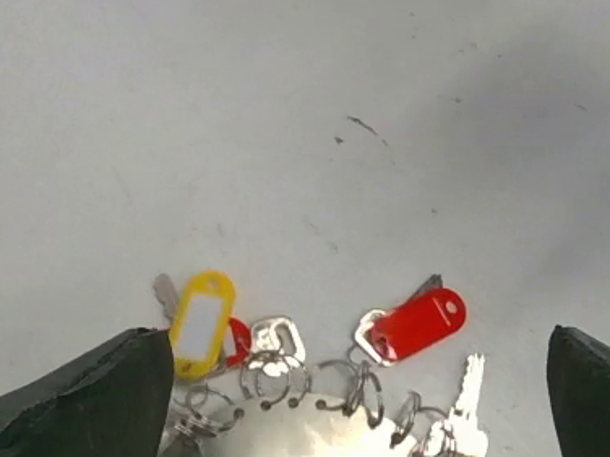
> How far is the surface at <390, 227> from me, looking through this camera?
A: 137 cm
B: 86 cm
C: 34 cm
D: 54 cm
C
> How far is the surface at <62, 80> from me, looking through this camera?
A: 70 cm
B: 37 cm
B
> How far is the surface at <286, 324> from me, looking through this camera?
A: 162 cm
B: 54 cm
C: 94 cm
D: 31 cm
D
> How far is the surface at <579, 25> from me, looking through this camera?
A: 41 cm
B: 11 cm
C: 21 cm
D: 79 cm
A
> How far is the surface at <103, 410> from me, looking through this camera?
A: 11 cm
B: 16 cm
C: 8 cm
A
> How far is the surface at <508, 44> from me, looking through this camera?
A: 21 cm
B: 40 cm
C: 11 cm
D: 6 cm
B
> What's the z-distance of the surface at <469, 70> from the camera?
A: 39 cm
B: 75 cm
A
